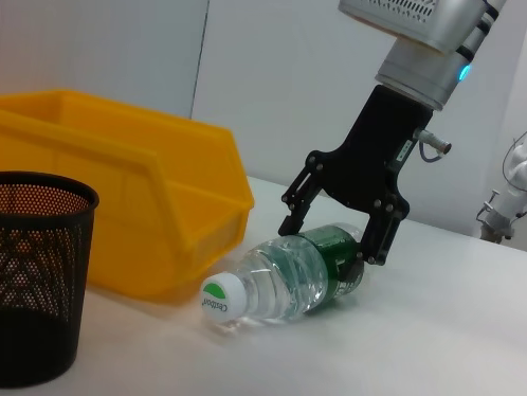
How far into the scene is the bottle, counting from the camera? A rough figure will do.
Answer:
It's 18 inches away.
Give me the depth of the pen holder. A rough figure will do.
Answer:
That's 14 inches.
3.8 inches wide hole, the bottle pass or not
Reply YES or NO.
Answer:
YES
